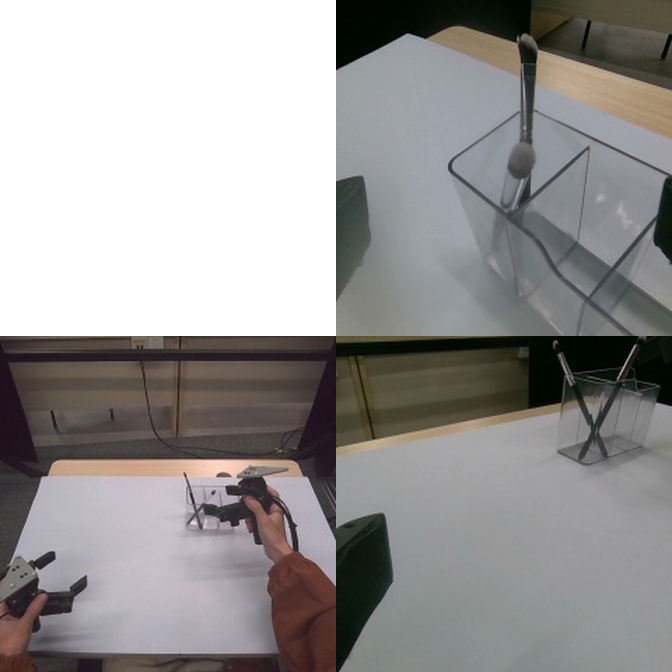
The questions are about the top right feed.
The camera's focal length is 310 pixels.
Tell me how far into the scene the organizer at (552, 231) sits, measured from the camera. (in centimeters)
17.6
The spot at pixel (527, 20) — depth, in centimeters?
123.9
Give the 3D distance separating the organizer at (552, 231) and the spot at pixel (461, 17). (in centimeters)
96.5
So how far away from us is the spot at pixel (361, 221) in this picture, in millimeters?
80
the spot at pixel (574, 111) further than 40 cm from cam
no
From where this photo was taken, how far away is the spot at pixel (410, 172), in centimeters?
29.1
